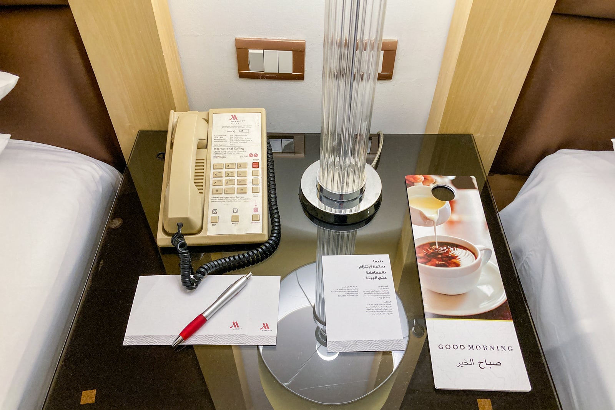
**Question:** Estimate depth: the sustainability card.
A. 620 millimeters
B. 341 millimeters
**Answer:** A

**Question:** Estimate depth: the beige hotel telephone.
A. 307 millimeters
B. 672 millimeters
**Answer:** B

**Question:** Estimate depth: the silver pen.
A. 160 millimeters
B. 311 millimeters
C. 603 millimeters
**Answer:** C

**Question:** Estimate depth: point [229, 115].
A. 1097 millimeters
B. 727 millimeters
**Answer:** B

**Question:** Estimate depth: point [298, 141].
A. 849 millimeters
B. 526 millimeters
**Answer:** A

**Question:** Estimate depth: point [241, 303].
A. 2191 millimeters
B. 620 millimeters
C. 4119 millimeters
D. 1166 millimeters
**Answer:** B

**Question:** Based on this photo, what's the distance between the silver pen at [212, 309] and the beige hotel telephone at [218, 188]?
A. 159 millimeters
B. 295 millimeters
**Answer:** A

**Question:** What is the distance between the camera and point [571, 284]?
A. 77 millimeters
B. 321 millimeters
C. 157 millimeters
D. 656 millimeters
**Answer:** D

